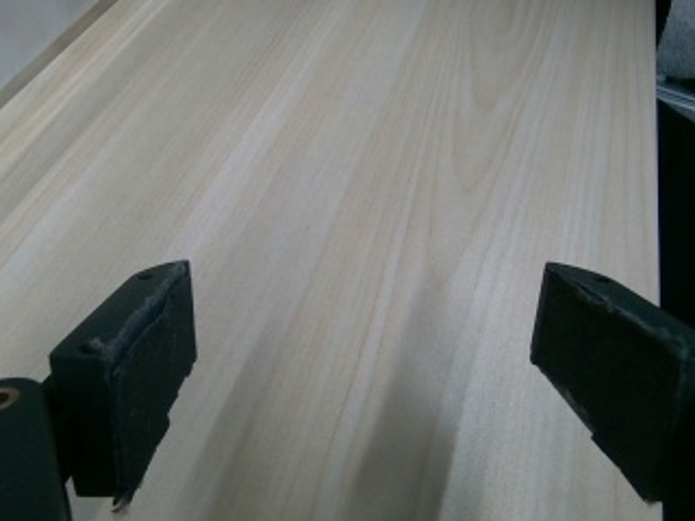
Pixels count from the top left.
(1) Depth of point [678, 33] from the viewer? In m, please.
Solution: 1.332
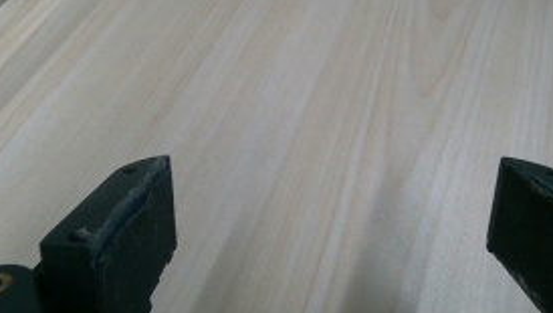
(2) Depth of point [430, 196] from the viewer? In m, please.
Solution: 0.141
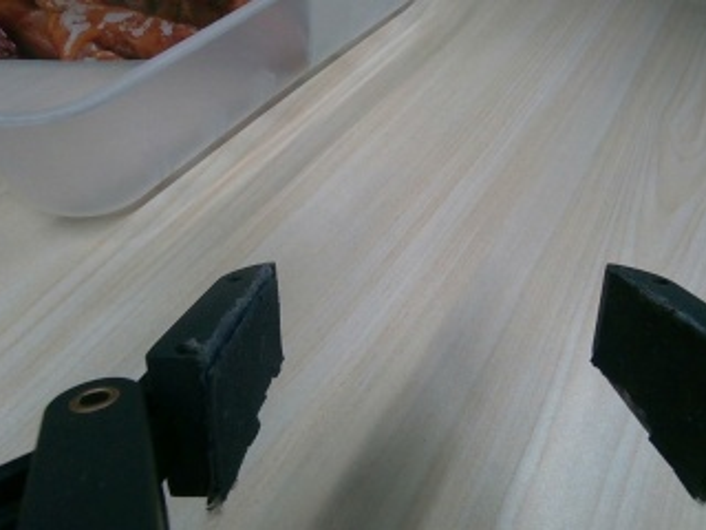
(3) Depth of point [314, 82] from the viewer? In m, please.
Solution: 0.206
